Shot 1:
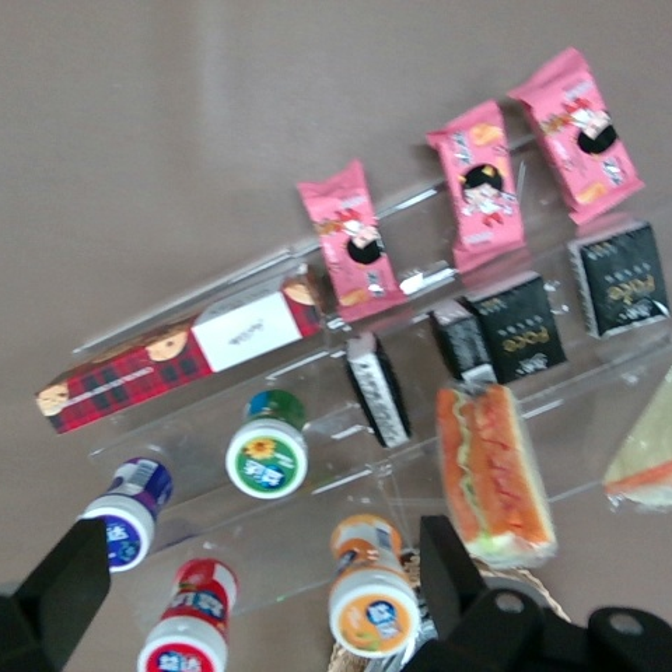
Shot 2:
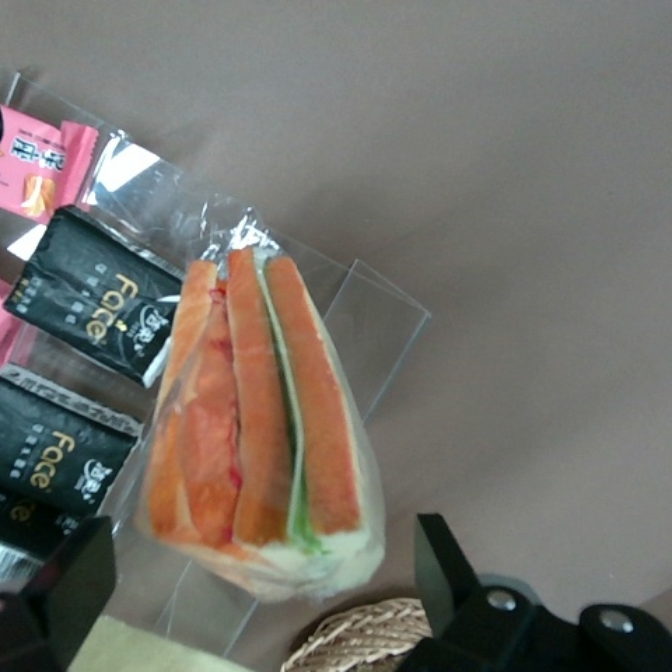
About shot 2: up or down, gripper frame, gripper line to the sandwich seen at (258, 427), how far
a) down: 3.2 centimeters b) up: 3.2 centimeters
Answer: b
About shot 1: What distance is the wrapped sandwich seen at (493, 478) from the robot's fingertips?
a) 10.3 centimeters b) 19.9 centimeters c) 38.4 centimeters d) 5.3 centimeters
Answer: b
